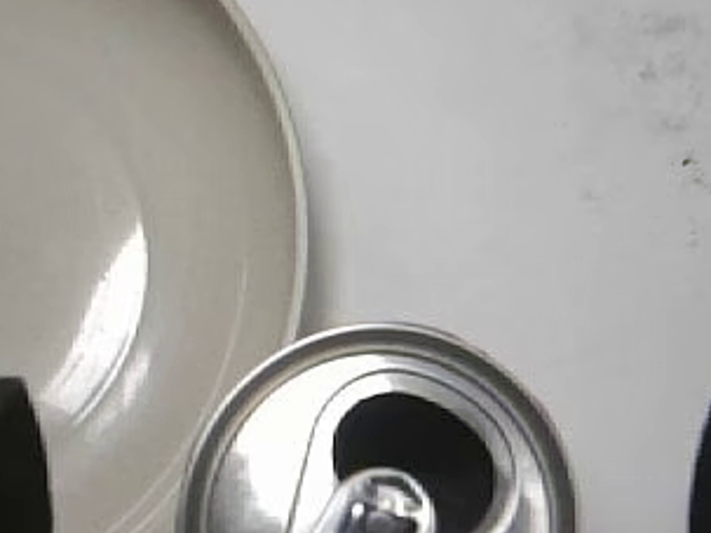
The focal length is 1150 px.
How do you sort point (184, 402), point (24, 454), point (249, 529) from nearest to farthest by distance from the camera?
point (24, 454) < point (249, 529) < point (184, 402)

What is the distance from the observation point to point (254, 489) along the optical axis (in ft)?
0.462

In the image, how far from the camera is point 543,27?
289mm

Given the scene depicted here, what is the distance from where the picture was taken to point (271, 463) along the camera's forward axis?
14.1 centimetres

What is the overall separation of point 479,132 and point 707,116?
5.7 cm

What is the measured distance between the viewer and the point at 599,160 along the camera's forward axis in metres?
0.282

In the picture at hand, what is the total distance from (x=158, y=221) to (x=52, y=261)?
1.09 inches

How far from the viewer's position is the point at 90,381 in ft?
0.902

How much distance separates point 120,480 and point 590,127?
140 millimetres

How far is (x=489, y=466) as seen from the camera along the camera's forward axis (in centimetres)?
14.2

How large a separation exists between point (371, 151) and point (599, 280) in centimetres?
6.4

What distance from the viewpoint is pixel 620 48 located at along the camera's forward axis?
0.287 meters

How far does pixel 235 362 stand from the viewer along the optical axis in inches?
10.39

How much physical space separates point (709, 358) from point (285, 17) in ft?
0.442

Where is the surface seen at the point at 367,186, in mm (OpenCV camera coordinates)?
(3, -20, 284)

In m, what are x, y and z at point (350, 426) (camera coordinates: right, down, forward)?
(-0.001, 0.020, 0.142)

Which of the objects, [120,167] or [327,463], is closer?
[327,463]

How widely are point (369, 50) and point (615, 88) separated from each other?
0.206 feet

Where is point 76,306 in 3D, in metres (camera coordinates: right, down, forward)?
(-0.067, 0.010, 0.280)

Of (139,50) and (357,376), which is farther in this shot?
(139,50)

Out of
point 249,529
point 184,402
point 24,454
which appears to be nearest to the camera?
point 24,454

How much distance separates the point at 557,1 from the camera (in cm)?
29.0
